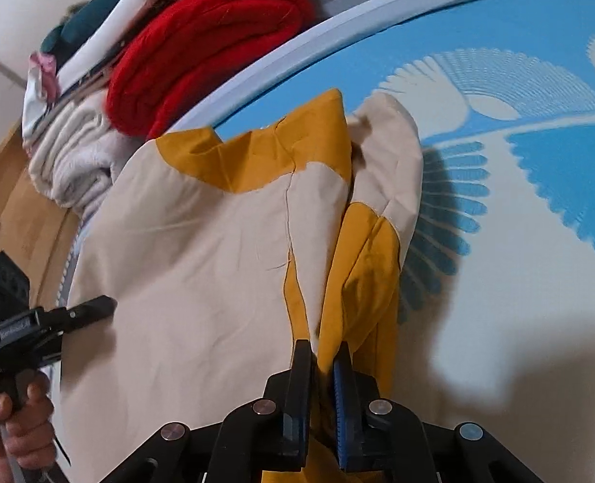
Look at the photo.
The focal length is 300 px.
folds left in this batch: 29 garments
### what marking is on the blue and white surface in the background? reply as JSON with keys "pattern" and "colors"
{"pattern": "fan-like, feathery shapes", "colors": ["blue", "white"]}

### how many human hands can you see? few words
One hand

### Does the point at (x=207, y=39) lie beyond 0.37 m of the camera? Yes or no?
Yes.

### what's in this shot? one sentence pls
A black gripper is holding up a beige and mustard-yellow piece of fabric over a blue and white patterned surface, with folded textiles stacked behind it and a hand holding another black device at the left.

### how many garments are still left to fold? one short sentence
There are 29 garments left to fold.

